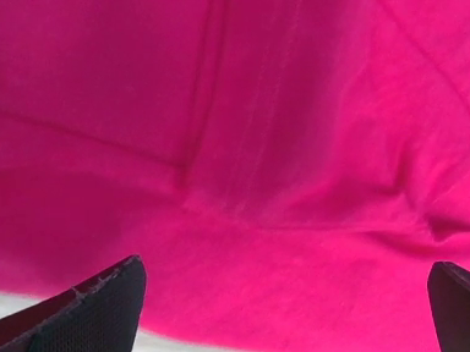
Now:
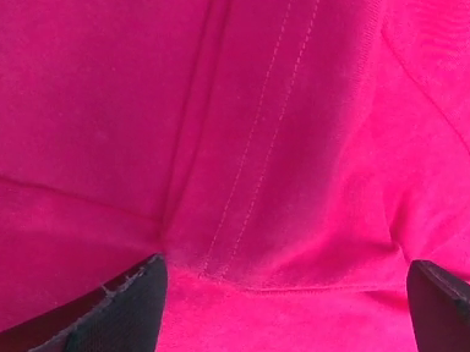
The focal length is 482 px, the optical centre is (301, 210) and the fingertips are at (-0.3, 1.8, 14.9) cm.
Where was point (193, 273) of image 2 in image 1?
[213, 212]
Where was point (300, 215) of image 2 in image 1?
[306, 159]
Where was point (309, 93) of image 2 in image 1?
[308, 42]
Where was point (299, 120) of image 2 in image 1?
[300, 69]
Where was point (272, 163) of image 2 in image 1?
[278, 111]
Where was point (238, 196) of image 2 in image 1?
[248, 142]
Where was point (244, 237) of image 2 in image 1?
[256, 179]
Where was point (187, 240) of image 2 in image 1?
[206, 182]
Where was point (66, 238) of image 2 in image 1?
[98, 180]
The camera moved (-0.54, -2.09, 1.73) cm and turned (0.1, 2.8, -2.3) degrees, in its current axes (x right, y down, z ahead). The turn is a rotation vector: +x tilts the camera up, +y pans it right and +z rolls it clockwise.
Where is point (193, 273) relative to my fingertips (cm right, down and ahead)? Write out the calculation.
In image 1: (213, 212)
Lens distortion: small
Without the rotation = (213, 212) rotated by (-0.1, -2.8, 2.3) degrees = (188, 209)
Shift in y = 209 − 273 = -64 px
Pixels from centre = 209 − 210 = -1 px
Depth = (focal length × move down − pixels from centre × move ahead) ÷ shift = (482 × (-2.09) − (-1) × 1.73) ÷ (-64) = (-1007.38 − (-1.73)) ÷ (-64) = -1005.65 ÷ (-64) = 15.7 cm
Right of the camera = (x − centre x) × depth ÷ focal length = (193 − 301) × 15.7 ÷ 482 = -3.5 cm
Down from the camera = (y − centre y) × depth ÷ focal length = (273 − 210) × 15.7 ÷ 482 = 2.1 cm
Offset = (right, down, depth) − fingertips = (-3.5, 2.1, 15.7) − (-0.3, 1.8, 14.9) = (-3.2, 0.3, 0.8) cm
Would closing now pinch that exact spot? maybe
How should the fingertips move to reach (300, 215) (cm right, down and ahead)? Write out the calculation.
In image 1: (306, 159)
Lens distortion: small
Without the rotation = (306, 159) rotated by (-0.1, -2.8, 2.3) degrees = (284, 160)
Shift in y = 160 − 215 = -55 px
Pixels from centre = 160 − 210 = -50 px
Depth = (focal length × move down − pixels from centre × move ahead) ÷ shift = (482 × (-2.09) − (-50) × 1.73) ÷ (-55) = (-1007.38 − (-86.5)) ÷ (-55) = -920.88 ÷ (-55) = 16.7 cm
Right of the camera = (x − centre x) × depth ÷ focal length = (300 − 301) × 16.7 ÷ 482 = 0.0 cm
Down from the camera = (y − centre y) × depth ÷ focal length = (215 − 210) × 16.7 ÷ 482 = 0.2 cm
Offset = (right, down, depth) − fingertips = (0.0, 0.2, 16.7) − (-0.3, 1.8, 14.9) = (0.3, -1.6, 1.8) cm
Would closing now pinch that exact spot? no
